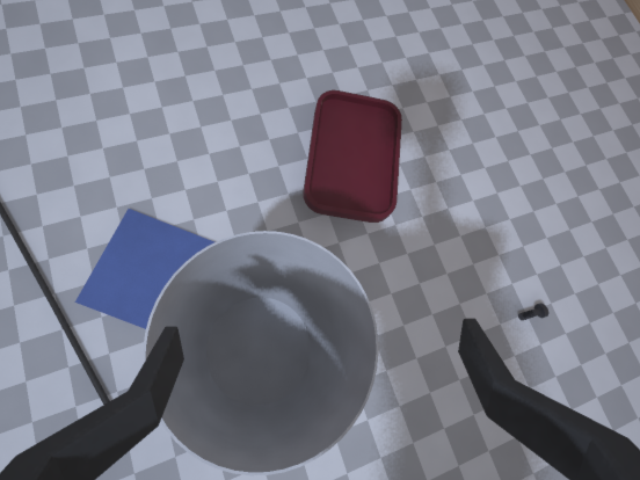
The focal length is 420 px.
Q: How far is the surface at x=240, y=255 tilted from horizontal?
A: 88°
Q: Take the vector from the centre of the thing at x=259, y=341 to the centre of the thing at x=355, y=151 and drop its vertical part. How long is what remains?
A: 17.1 centimetres
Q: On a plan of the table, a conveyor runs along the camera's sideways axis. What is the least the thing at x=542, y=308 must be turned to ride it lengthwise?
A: 16°
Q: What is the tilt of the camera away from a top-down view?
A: 18°
